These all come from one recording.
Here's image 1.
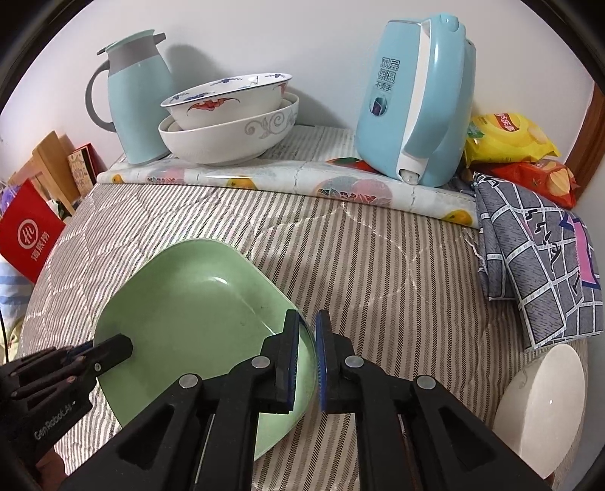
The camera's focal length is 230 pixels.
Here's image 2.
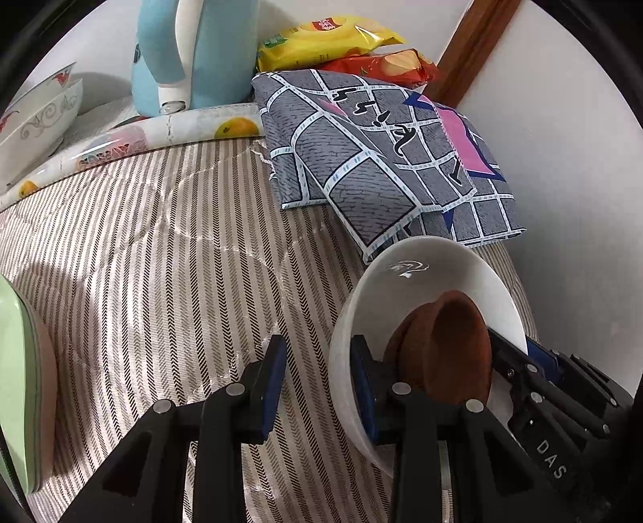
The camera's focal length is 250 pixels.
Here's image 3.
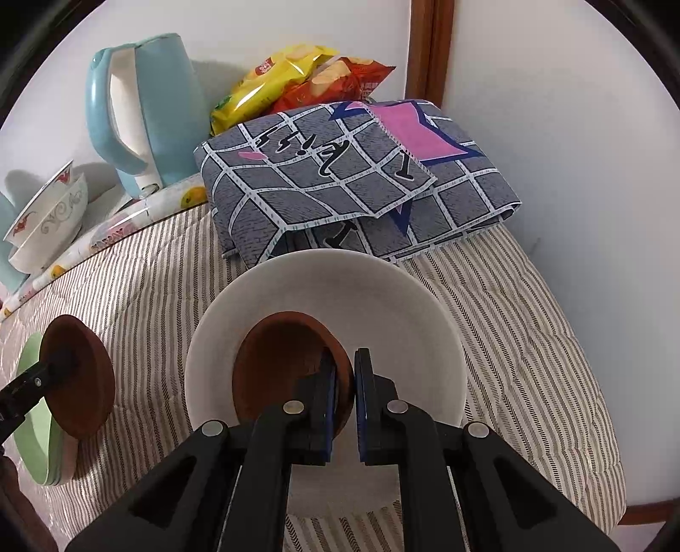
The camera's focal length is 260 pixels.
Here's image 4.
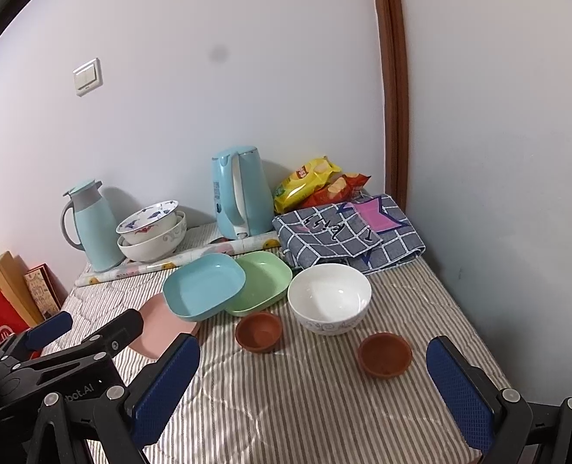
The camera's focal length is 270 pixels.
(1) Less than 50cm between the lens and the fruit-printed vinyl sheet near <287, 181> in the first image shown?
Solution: Yes
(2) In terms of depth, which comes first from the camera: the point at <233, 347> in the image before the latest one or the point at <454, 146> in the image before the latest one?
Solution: Closer: the point at <233, 347> in the image before the latest one
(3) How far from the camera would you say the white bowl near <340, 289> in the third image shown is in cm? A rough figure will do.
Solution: Depth: 14cm.
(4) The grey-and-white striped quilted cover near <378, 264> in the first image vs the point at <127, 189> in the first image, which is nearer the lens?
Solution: Going with the grey-and-white striped quilted cover near <378, 264> in the first image.
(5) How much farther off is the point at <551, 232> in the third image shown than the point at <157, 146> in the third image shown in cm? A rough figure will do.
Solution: Roughly 7cm farther from the camera.
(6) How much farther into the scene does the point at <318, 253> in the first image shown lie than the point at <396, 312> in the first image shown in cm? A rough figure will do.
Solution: 3cm behind.
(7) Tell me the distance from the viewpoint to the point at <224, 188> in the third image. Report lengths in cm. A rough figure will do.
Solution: 16cm.
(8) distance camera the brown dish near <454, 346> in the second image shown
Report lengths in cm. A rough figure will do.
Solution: That's 12cm.
